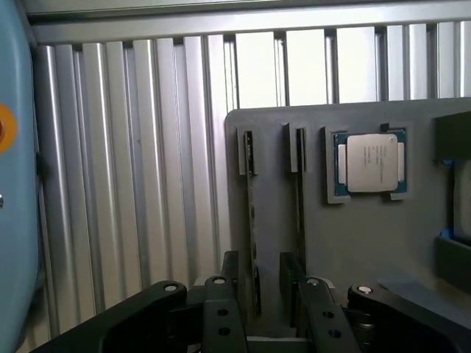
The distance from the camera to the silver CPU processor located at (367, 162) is 211 mm.
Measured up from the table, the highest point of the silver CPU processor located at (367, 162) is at 23 mm.
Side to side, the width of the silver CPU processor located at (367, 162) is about 49 mm.
